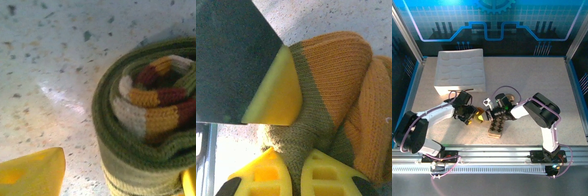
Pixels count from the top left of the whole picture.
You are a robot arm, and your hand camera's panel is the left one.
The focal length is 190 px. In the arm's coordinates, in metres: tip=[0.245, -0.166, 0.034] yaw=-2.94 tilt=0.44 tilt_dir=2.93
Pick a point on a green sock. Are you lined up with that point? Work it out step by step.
Green sock: at (168, 118)
Where the gripper would land: (121, 158)
Error right in the image ≈ 0.011 m
Error up in the image ≈ 0.037 m
Image right, in the arm's axes = (cos(yaw), sin(yaw)) = (cos(-2.94), sin(-2.94)) = (-0.980, -0.200)
Image up, in the arm's axes = (-sin(yaw), cos(yaw)) = (0.200, -0.980)
Move = error right × image right + error up × image up = 0.011 × (-0.980, -0.200) + 0.037 × (0.200, -0.980) = (-0.003, -0.038) m
New position = tip + move = (0.245, -0.166) + (-0.003, -0.038) = (0.242, -0.204) m
Distance to move = √((-0.003)² + (-0.038)²) = 0.038 m
Lined up (within 0.02 m)? 0.038 ≥ 0.02, so no
